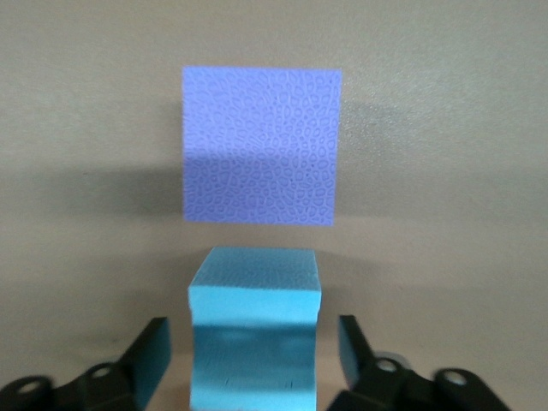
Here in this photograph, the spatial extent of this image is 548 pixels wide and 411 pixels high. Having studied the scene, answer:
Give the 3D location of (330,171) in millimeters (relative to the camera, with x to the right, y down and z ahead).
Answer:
(20, -13, 120)

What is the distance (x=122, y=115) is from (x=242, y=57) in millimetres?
72

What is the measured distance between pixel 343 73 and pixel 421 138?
5.4cm

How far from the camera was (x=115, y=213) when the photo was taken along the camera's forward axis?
0.189 meters

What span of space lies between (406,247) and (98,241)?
178mm

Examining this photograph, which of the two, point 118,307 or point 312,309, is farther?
point 118,307

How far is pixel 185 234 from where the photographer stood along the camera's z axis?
19.0cm

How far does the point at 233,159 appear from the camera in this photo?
0.121 metres

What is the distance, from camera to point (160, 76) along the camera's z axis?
0.574 feet

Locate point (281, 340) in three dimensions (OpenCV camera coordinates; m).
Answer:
(0.002, 0.055, 0.137)

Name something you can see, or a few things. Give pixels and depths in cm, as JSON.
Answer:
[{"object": "purple block", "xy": [261, 145], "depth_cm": 12.0}, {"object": "blue block", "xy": [253, 288], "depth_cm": 13.5}]

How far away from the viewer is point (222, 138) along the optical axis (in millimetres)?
120

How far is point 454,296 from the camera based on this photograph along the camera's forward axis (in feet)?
0.635

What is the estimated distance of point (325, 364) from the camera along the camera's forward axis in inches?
8.00

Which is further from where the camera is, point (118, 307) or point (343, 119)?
point (118, 307)

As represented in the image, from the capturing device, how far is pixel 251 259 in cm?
16.8

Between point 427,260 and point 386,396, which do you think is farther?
point 427,260

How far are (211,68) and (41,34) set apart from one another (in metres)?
0.125
